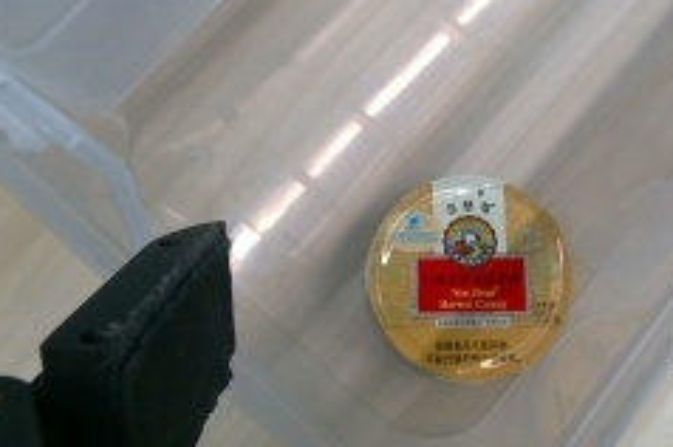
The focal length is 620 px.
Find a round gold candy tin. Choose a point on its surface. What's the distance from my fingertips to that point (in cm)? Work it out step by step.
Where the fingertips would meet: pixel (456, 261), depth ≈ 11.4 cm
Round gold candy tin: pixel (467, 267), depth ≈ 20.6 cm
Forward = object depth − fingertip depth = 20.6 − 11.4 = 9.2 cm
Right of the fingertips ≈ 1.2 cm
Down from the fingertips ≈ 0.8 cm
Straight-line distance = √(forward² + right² + down²) = √(9.2² + 1.2² + 0.8²) = 9.3 cm
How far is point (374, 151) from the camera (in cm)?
24.2
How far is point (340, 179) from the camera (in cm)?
23.9
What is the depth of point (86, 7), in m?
0.255
